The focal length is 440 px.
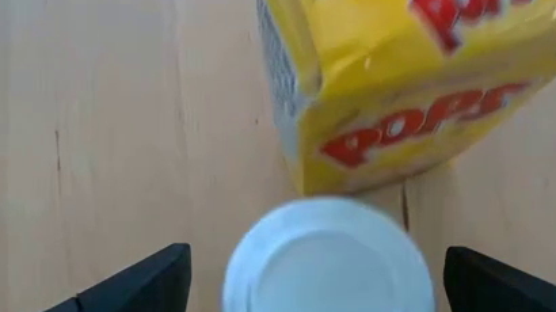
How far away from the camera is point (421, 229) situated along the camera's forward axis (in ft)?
0.638

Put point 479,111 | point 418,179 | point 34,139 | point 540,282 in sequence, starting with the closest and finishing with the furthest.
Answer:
point 540,282
point 479,111
point 418,179
point 34,139

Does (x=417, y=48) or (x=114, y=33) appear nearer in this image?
(x=417, y=48)

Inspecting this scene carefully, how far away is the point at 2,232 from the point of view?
21.2 cm

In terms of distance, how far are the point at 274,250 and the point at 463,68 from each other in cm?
5.4

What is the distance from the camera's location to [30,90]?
0.763ft

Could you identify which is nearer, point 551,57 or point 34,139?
point 551,57

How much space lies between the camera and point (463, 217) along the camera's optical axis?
7.64 inches

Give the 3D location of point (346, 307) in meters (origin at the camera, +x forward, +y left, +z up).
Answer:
(0.088, -0.014, -0.031)

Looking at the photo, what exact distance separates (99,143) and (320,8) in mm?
167

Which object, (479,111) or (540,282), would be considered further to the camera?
(479,111)

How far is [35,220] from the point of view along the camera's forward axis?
21.2 centimetres

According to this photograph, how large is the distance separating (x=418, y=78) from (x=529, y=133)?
142mm

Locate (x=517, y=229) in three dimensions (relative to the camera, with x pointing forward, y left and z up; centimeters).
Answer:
(19.1, -10.5, -3.3)

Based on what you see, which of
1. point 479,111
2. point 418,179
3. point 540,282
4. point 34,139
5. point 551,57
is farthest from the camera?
point 34,139

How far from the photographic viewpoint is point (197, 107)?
22.1 cm

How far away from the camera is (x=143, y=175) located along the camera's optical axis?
214 mm

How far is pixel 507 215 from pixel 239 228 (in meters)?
0.120

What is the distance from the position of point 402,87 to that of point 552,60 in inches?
1.65

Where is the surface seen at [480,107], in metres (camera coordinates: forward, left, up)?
(0.128, -0.058, 0.014)

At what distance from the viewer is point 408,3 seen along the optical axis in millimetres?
85

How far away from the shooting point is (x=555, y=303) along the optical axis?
73mm

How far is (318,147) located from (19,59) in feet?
0.655
